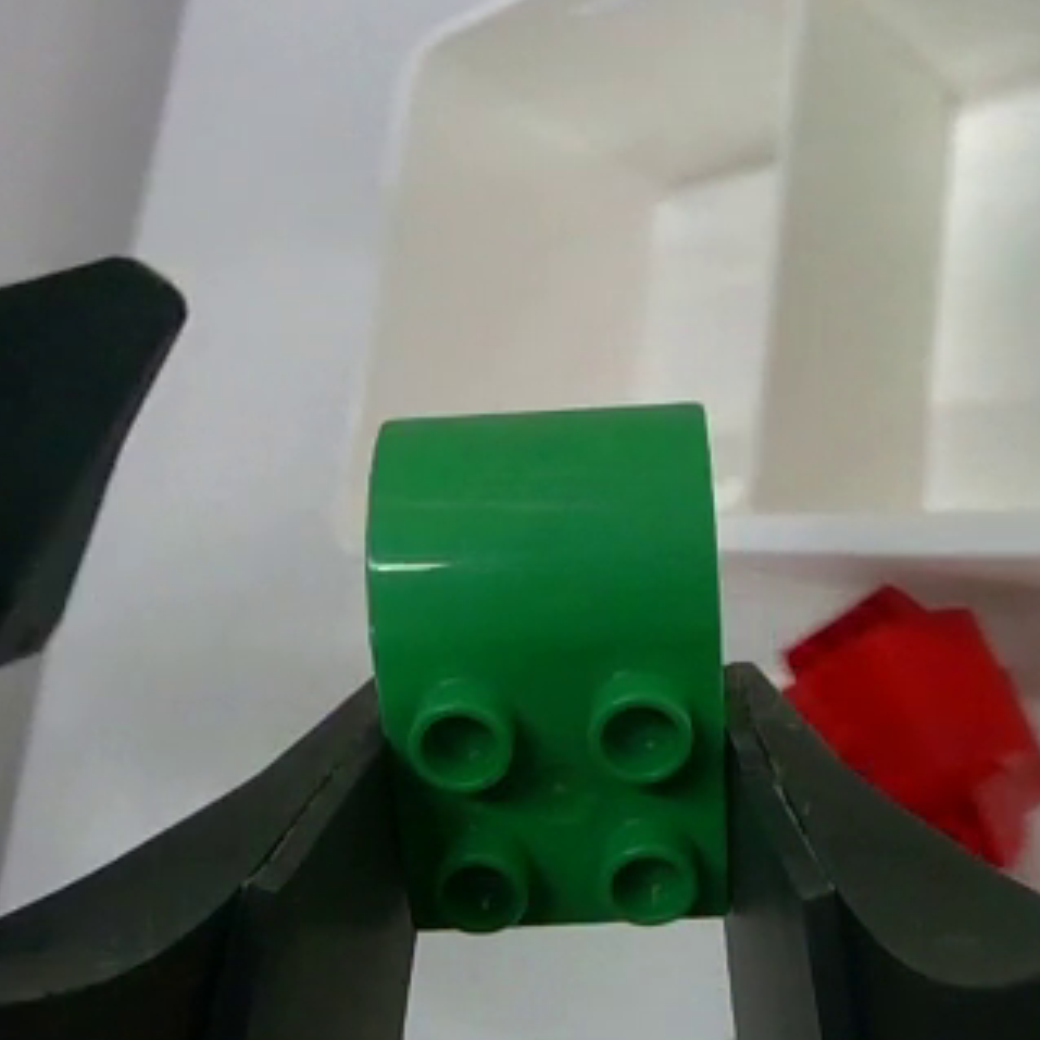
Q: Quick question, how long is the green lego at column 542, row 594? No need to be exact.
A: ~2 inches
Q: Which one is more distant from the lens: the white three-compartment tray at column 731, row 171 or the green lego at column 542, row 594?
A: The white three-compartment tray
